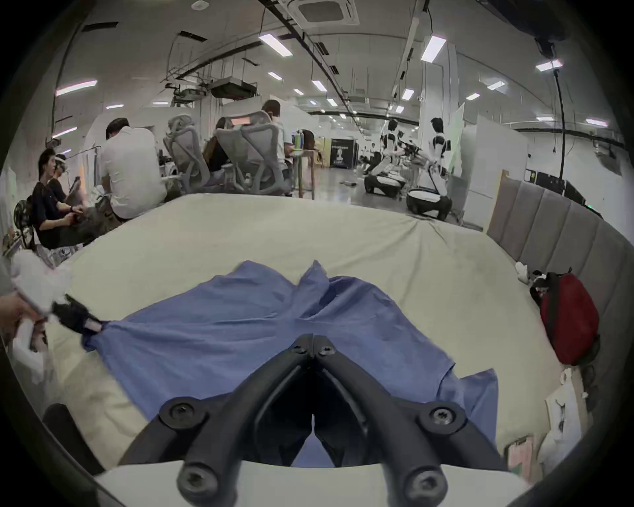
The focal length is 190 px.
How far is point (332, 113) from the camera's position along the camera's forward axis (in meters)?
5.941

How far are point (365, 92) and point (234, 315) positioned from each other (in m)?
8.223

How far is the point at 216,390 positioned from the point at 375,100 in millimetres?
8210

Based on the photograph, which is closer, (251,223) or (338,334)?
(338,334)

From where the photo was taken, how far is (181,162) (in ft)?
4.027

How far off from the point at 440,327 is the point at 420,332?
0.177ft

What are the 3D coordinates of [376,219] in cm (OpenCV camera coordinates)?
(24.9, -14.2, 75.6)

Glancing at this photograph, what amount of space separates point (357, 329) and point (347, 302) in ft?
0.184

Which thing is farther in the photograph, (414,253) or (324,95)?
(324,95)

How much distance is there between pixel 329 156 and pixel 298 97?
2957mm

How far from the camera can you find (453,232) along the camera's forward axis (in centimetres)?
71.3

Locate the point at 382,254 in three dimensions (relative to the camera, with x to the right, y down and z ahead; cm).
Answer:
(18.1, 0.3, 50.3)

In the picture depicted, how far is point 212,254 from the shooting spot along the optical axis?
461mm

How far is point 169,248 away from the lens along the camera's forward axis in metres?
0.470

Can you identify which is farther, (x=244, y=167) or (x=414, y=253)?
(x=244, y=167)

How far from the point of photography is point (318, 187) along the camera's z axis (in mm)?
3792

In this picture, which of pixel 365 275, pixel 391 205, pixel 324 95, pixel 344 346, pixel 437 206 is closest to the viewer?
pixel 344 346

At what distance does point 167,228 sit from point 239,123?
873 millimetres

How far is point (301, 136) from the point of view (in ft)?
5.664

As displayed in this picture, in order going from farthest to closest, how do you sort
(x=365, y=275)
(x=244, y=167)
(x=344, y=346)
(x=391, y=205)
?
(x=391, y=205) → (x=244, y=167) → (x=365, y=275) → (x=344, y=346)

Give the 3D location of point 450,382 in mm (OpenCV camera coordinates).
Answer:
(190, 183, 181)

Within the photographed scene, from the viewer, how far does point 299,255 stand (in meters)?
0.478

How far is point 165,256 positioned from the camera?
0.430 metres
